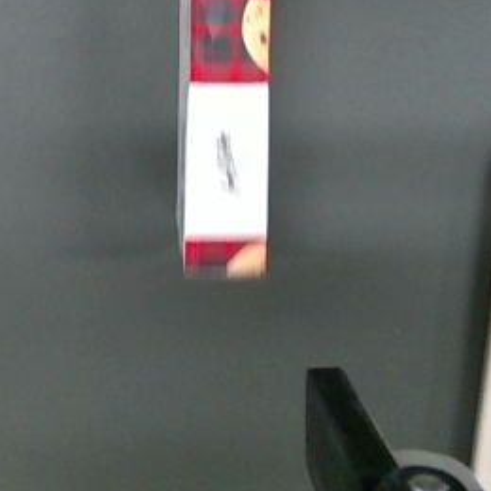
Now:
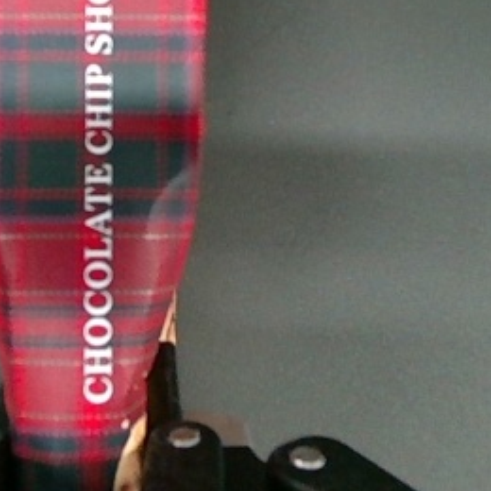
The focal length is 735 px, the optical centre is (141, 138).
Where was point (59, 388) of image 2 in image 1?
out of view
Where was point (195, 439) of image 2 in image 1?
on the gripper
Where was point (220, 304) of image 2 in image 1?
[275, 1]
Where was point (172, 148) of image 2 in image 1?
out of view
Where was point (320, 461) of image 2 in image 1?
on the gripper
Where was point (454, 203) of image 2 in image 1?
out of view
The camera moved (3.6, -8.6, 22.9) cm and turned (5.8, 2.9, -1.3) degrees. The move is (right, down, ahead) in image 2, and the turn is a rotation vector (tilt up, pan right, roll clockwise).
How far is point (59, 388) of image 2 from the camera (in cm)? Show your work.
In image 1: out of view, so can't triangulate
Depth by eye ≈ 11.7 cm
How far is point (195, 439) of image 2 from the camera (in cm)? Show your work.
In image 1: it moves with the camera, so can't triangulate
Depth by eye ≈ 11.5 cm
